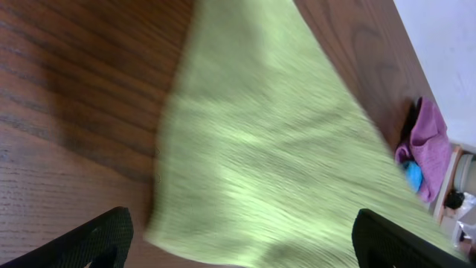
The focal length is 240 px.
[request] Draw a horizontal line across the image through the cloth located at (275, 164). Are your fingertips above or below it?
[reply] below
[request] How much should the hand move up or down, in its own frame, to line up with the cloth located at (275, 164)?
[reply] 6.9 centimetres down
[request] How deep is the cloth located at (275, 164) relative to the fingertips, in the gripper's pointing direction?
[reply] about 14.5 centimetres
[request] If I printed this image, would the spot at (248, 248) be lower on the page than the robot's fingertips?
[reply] yes
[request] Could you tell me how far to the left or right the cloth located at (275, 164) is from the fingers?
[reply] 3.8 centimetres right
